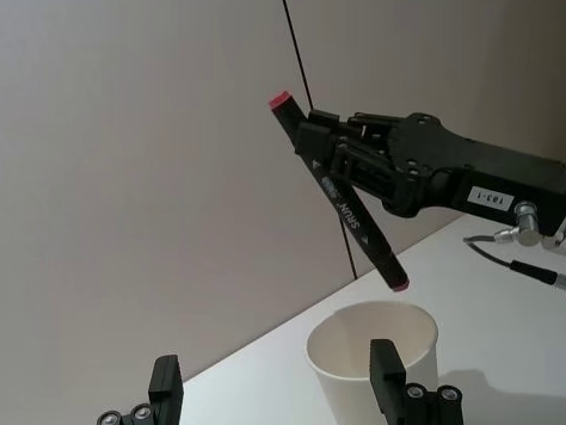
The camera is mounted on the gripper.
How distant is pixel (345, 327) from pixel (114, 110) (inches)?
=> 11.5
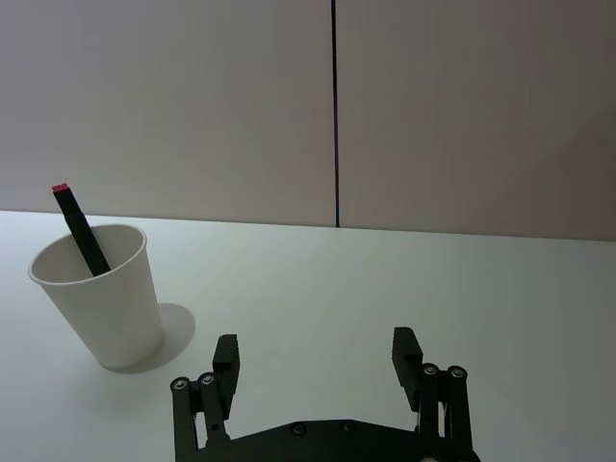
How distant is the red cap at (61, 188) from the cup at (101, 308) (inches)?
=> 4.3
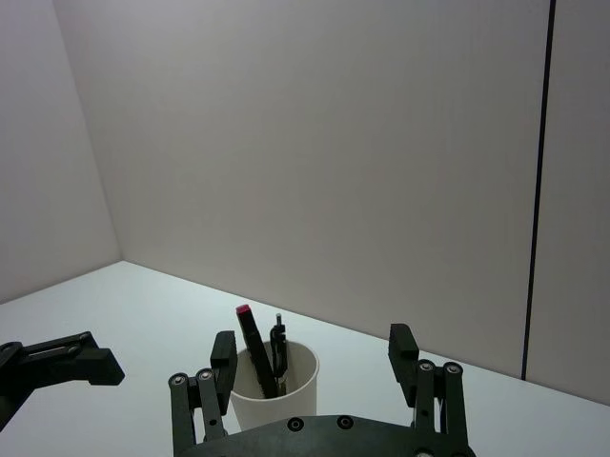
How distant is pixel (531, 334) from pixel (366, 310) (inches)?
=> 8.6
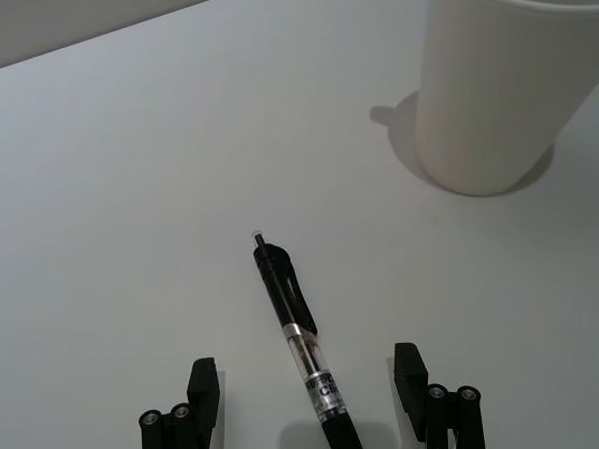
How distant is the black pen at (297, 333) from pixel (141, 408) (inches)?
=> 2.8
